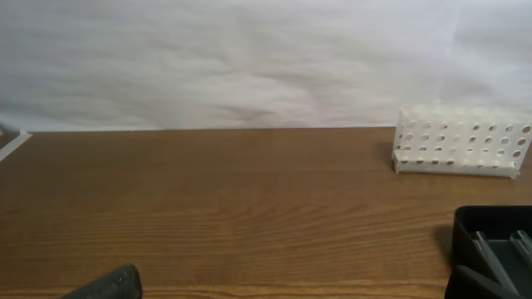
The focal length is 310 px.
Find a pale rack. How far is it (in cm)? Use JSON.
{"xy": [454, 139], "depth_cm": 45.2}
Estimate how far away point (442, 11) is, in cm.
53.1
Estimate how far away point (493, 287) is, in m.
0.080
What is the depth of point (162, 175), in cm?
48.1
